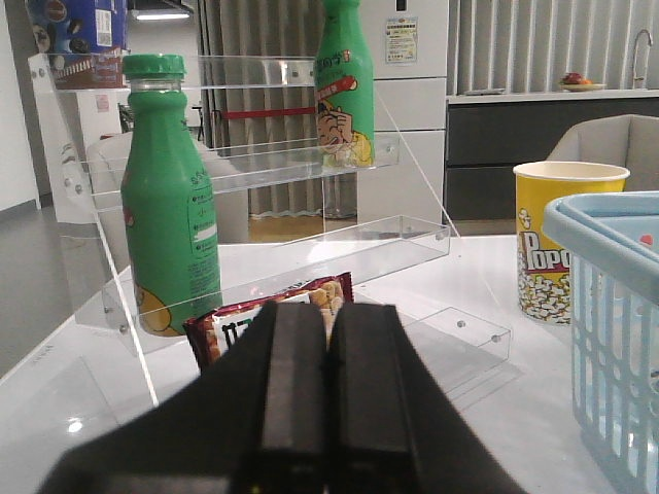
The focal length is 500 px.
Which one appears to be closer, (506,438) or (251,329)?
(251,329)

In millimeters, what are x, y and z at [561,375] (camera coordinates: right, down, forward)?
(225, 147, 496)

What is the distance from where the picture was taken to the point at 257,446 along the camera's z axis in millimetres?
68

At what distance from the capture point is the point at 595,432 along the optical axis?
376mm

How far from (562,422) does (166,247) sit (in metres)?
0.353

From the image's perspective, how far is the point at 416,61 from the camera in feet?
10.440

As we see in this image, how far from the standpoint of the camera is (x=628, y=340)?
0.309 metres

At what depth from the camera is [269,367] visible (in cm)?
8.5

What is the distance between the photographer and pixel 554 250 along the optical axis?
569mm

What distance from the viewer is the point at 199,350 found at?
0.349 m

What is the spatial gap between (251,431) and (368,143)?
0.504 m

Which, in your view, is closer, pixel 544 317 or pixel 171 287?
pixel 171 287

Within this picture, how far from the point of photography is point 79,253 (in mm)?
490

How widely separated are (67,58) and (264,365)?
17.79 inches

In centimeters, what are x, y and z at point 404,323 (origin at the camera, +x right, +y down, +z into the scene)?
(9.0, 12.1, 61.5)

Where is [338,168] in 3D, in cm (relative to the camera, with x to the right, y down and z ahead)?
(0.8, -6.0, 54.2)

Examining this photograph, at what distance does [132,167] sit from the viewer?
0.362 metres

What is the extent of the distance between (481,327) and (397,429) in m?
0.558

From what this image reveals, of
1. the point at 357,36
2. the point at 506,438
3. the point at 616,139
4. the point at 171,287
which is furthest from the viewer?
the point at 616,139

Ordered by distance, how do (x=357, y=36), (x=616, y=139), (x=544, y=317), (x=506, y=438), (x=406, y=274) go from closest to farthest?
(x=506, y=438), (x=357, y=36), (x=544, y=317), (x=406, y=274), (x=616, y=139)

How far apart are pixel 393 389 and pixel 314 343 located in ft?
0.069

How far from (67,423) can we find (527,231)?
0.508 meters

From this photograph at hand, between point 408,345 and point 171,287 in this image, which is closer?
point 408,345
